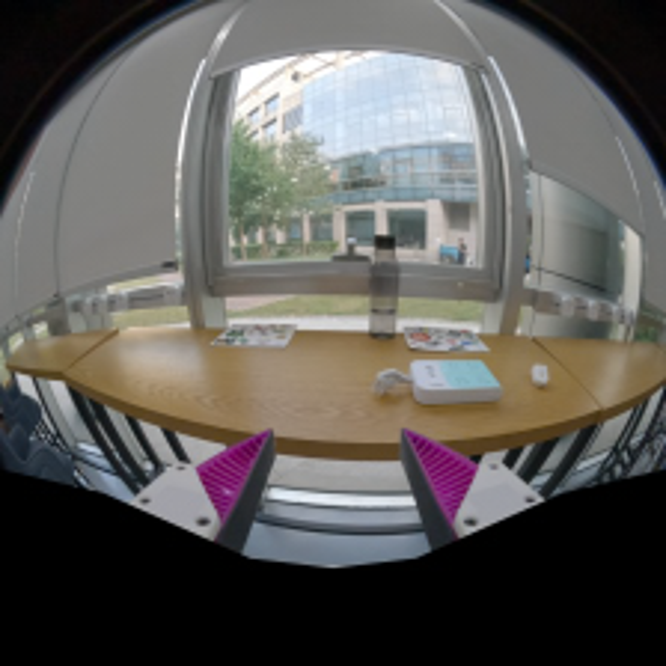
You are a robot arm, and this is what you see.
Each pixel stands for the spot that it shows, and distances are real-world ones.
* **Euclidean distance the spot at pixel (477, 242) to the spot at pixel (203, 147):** 0.905 meters
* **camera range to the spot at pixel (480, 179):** 0.589 meters
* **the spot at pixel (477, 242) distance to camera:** 0.672 meters
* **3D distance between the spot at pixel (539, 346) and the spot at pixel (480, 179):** 0.523 meters
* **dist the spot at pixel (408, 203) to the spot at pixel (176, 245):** 0.697 meters
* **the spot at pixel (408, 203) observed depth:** 0.666 meters
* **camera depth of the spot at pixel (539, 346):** 0.567 meters
